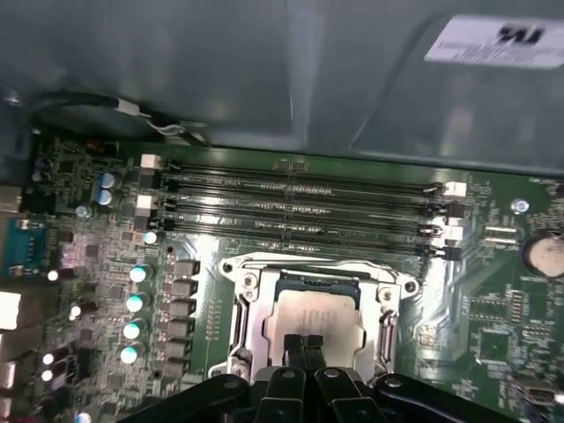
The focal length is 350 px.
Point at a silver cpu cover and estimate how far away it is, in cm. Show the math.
Pixel: (353, 310)
Endpoints: (233, 315), (396, 327)
Size in pixels = √((396 − 233)² + (327 − 315)²) = 163 px
Real size ≈ 8.1 cm
Distance = focal length × real size ÷ size in pixels = 350 × 8.1 ÷ 163 = 17.4 cm
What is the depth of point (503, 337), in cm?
17.5
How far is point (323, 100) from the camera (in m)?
0.115
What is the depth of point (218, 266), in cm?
18.3
